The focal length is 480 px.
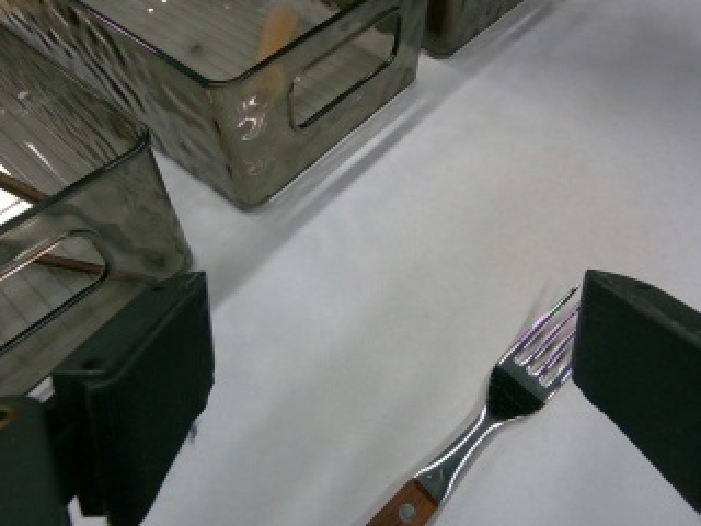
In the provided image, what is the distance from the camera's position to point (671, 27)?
34.4cm

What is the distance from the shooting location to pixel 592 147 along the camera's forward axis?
27.3cm

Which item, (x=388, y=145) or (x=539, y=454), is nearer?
(x=539, y=454)

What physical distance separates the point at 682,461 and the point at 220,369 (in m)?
0.164

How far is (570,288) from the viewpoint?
221mm

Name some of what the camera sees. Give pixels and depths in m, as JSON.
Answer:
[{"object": "fork", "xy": [504, 406], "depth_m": 0.188}]

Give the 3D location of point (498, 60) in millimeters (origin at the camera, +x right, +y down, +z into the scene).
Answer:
(100, -137, 318)

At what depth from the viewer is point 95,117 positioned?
0.190 m

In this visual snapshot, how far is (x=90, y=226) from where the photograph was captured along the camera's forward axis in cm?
16.2

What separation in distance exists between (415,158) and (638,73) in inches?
6.98

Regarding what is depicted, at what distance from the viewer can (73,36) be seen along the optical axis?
236mm

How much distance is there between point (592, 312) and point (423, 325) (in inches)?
4.85

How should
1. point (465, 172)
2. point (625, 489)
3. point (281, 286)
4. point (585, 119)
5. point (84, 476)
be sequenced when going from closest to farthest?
point (84, 476) < point (625, 489) < point (281, 286) < point (465, 172) < point (585, 119)

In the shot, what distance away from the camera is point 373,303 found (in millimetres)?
215

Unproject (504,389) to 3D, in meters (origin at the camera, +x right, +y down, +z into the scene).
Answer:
(0.063, 0.051, 0.192)

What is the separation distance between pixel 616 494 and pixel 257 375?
0.471ft

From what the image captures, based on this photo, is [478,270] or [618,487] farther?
[478,270]

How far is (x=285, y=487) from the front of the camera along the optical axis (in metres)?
0.172
